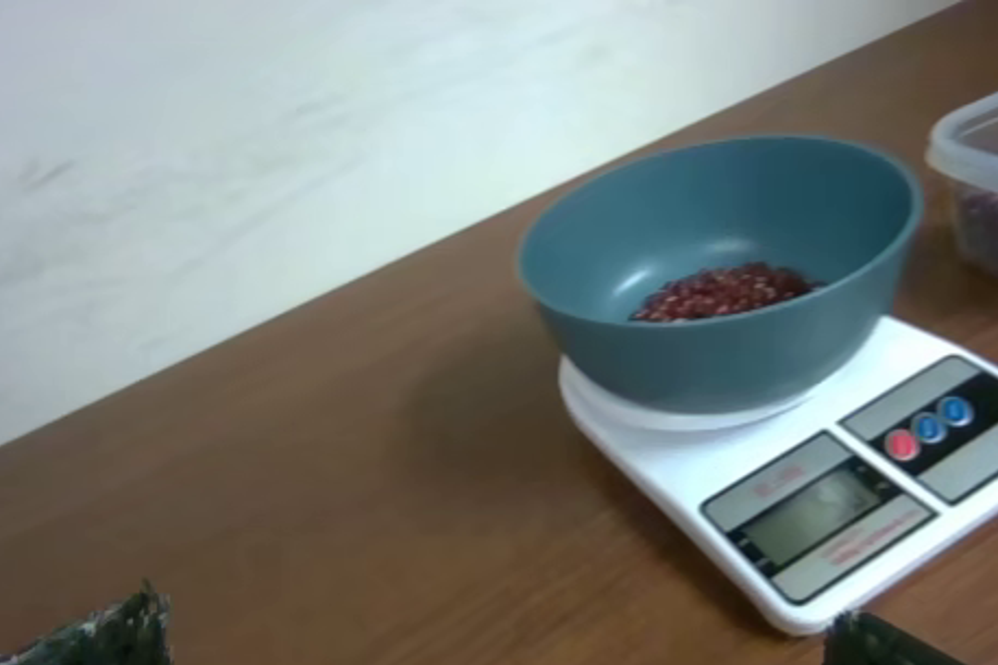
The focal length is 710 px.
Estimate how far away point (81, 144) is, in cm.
50.5
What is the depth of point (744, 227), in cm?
37.9
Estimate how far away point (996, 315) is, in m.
0.359
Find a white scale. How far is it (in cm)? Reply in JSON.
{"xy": [822, 489], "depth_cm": 28.1}
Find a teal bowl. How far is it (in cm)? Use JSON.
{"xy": [802, 203], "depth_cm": 35.4}
